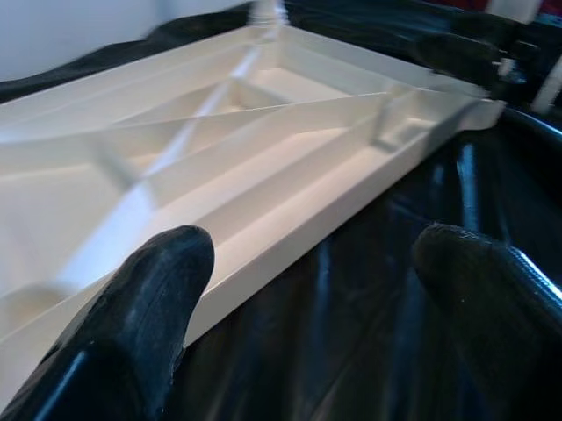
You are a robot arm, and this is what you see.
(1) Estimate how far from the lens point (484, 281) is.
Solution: 74 mm or so.
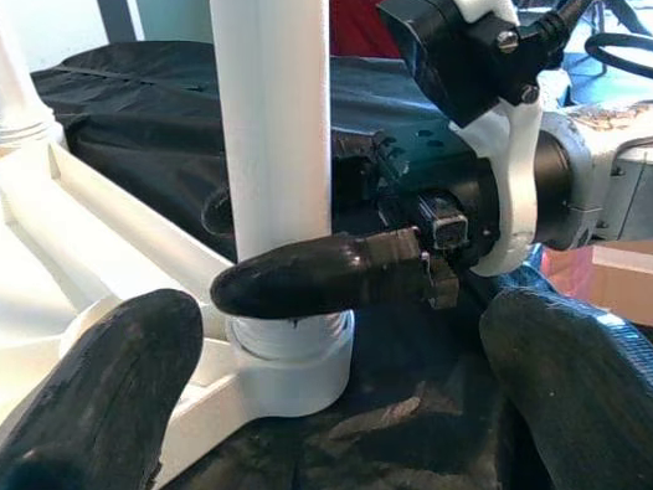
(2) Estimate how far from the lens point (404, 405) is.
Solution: 218 mm or so.
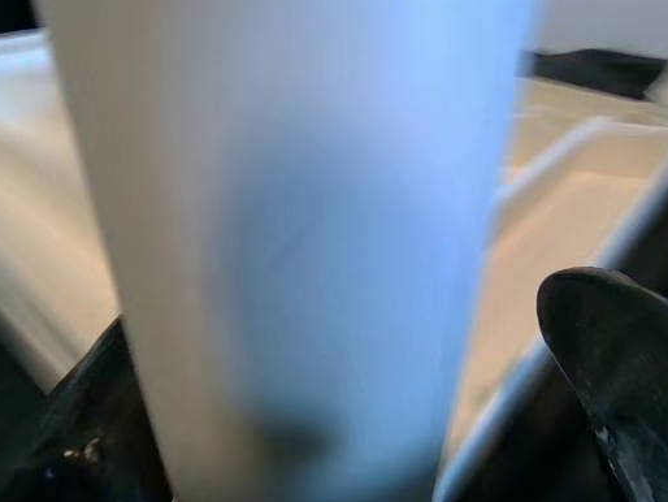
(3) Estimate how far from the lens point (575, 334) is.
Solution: 87 mm or so.
